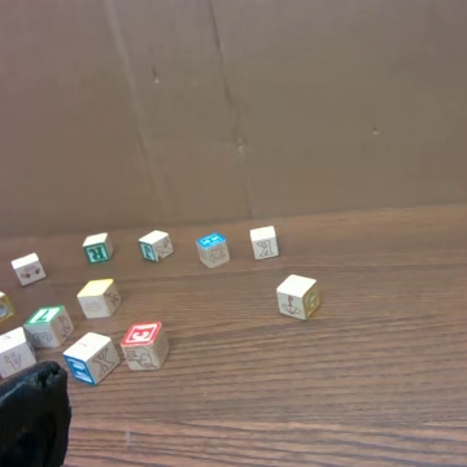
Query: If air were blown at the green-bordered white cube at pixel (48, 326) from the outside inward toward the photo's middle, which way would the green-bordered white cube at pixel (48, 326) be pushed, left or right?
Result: right
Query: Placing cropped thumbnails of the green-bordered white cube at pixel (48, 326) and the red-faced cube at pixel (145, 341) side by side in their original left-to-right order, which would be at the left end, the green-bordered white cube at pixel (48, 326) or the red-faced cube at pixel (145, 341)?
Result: the green-bordered white cube
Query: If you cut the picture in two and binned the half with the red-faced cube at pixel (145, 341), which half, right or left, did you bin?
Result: left
